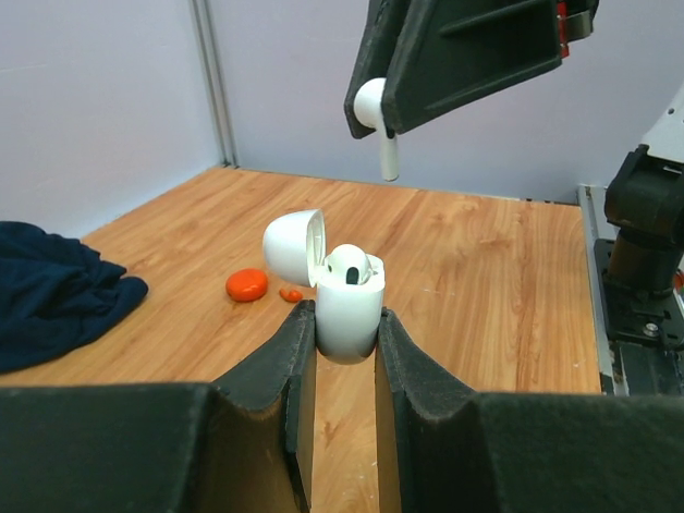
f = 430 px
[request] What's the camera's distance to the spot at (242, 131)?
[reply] 95.3 centimetres
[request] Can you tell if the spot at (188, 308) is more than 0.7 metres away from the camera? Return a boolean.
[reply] false
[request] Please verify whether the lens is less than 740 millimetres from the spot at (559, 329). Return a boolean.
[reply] true
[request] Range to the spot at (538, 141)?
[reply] 72.5 centimetres
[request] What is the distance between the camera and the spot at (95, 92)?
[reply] 66.9 centimetres
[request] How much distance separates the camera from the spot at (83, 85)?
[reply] 64.9 centimetres
